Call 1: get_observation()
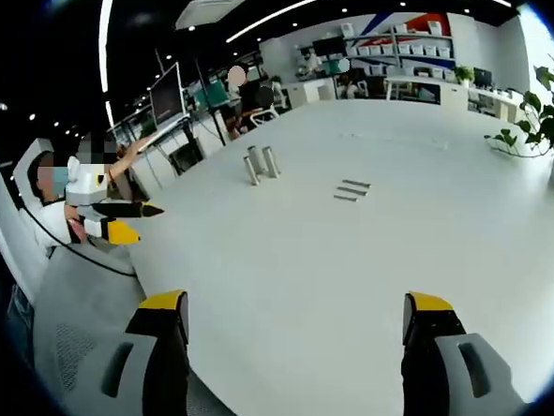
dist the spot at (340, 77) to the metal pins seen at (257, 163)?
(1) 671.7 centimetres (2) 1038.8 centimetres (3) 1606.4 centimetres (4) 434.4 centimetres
(4)
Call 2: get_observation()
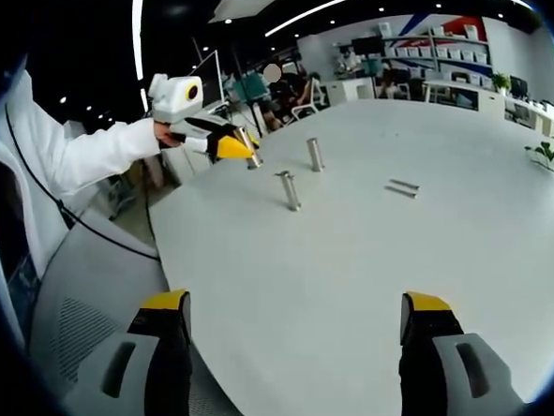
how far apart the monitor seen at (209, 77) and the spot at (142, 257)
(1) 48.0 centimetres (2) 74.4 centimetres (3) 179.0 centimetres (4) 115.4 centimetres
(2)
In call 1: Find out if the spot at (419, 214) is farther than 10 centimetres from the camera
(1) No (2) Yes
(2)
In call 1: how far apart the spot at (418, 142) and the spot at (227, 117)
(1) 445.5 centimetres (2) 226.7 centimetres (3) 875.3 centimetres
(2)
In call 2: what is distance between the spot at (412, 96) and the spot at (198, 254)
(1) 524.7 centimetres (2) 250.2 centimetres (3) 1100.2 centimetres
(1)
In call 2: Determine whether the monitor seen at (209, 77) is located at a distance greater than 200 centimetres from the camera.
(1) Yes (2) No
(2)
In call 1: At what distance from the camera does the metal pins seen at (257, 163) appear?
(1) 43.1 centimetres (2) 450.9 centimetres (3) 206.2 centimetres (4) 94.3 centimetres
(1)
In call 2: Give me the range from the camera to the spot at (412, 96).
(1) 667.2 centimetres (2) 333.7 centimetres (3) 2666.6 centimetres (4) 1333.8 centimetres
(2)
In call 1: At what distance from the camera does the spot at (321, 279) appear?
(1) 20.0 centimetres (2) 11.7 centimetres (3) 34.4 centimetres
(1)
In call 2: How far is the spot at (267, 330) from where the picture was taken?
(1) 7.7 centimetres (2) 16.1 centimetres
(2)
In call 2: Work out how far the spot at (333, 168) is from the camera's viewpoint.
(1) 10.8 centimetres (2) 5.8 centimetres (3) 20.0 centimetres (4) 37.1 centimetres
(4)
